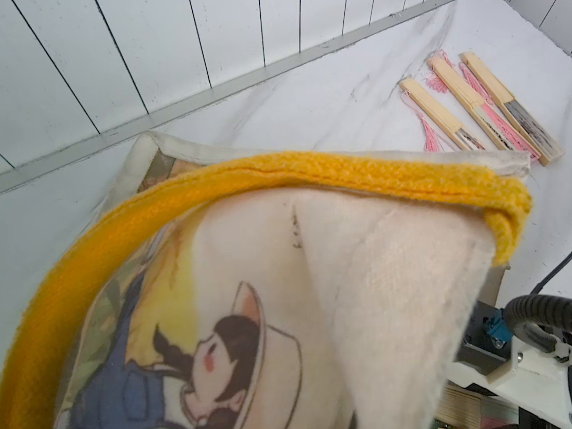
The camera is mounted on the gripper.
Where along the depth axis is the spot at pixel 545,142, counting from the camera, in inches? About 16.3 inches.
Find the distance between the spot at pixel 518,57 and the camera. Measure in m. The camera is 0.501 metres from the spot at pixel 518,57.
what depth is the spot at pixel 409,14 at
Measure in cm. 54.8 centimetres.
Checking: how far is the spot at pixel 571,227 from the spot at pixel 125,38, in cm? Straight line: 51.8 centimetres.
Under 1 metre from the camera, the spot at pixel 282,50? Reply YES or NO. YES
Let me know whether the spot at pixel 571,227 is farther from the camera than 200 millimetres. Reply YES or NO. YES
